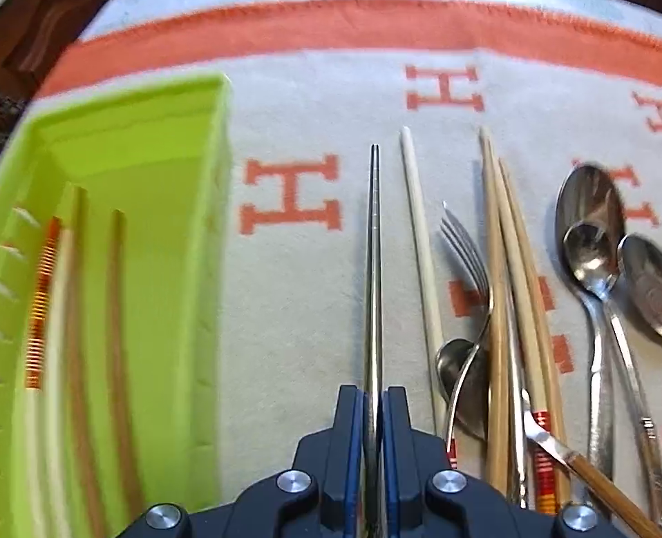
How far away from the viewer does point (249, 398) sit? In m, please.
0.152
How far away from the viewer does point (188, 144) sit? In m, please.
0.198
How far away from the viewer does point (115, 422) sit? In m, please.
0.146
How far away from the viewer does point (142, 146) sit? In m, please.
0.196
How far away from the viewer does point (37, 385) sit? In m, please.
0.151
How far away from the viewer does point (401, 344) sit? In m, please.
0.159
